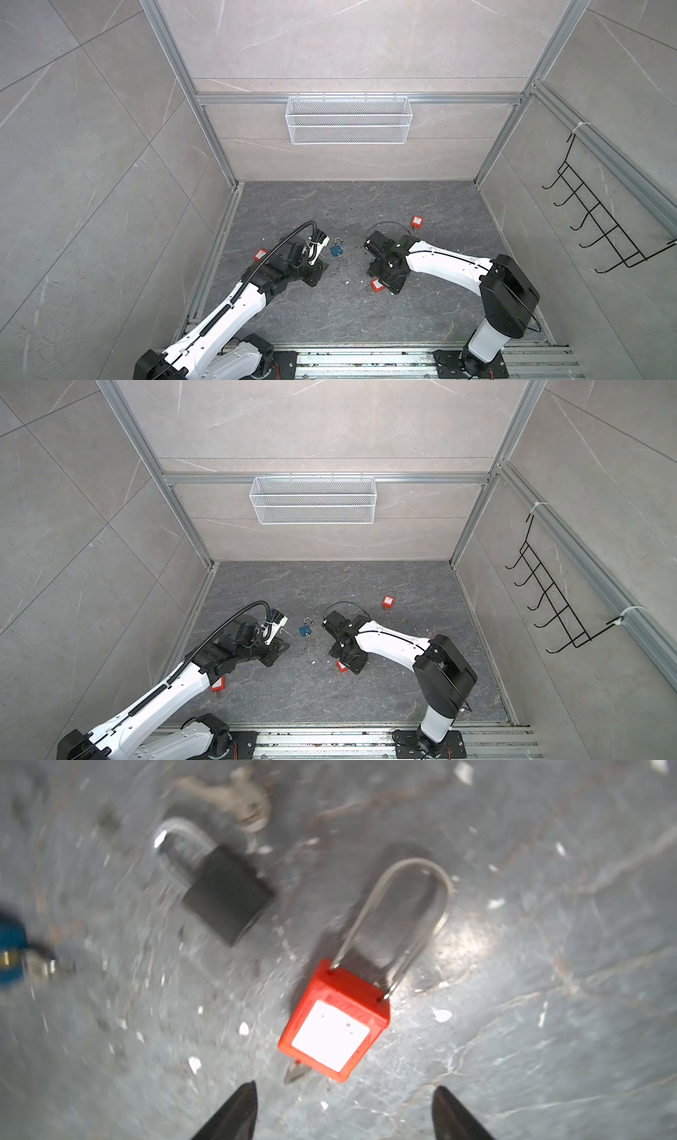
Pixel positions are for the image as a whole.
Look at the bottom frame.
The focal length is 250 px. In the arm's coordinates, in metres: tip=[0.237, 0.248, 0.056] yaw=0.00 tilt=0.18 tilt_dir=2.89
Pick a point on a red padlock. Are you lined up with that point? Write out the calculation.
Red padlock: at (334, 1028)
Going straight down, the gripper lands at: (350, 1045)
Error right in the picture ≈ -0.007 m
Error up in the picture ≈ 0.008 m
Picture right, in the arm's axes = (cos(yaw), sin(yaw)) = (cos(0.00), sin(0.00)) = (1.000, 0.000)
Picture up, in the arm's axes = (-sin(yaw), cos(yaw)) = (0.000, 1.000)
Move = error right · picture right + error up · picture up = -0.007 · (1.000, 0.000) + 0.008 · (0.000, 1.000) = (-0.007, 0.008) m
Target = tip + move = (0.237, 0.248) + (-0.007, 0.008) = (0.230, 0.256) m
Distance to move = √((-0.007)² + 0.008²) = 0.011 m
Lined up (within 0.02 m)? 0.011 < 0.02, so yes
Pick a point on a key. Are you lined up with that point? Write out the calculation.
Key: at (293, 1074)
Going straight down, the gripper lands at: (350, 1045)
Error right in the picture ≈ -0.038 m
Error up in the picture ≈ -0.047 m
Picture right, in the arm's axes = (cos(yaw), sin(yaw)) = (cos(0.00), sin(0.00)) = (1.000, 0.000)
Picture up, in the arm's axes = (-sin(yaw), cos(yaw)) = (0.000, 1.000)
Move = error right · picture right + error up · picture up = -0.038 · (1.000, 0.000) + (-0.047) · (0.000, 1.000) = (-0.038, -0.047) m
Target = tip + move = (0.237, 0.248) + (-0.038, -0.047) = (0.199, 0.201) m
Distance to move = √((-0.038)² + (-0.047)²) = 0.060 m
Lined up (within 0.02 m)? 0.060 ≥ 0.02, so no
